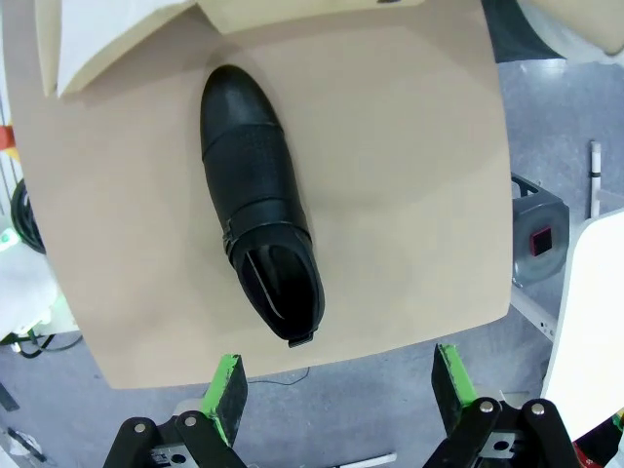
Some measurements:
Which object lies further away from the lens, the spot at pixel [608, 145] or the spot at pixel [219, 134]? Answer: spot at pixel [608, 145]
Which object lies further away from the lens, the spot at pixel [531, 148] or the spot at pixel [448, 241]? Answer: spot at pixel [531, 148]
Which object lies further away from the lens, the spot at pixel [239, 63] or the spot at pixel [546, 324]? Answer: spot at pixel [546, 324]
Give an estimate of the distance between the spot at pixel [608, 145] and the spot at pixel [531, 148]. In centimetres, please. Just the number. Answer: 55.4
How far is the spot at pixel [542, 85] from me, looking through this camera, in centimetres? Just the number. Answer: 115.8
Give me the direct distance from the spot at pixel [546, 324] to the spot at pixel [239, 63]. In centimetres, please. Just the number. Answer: 73.7
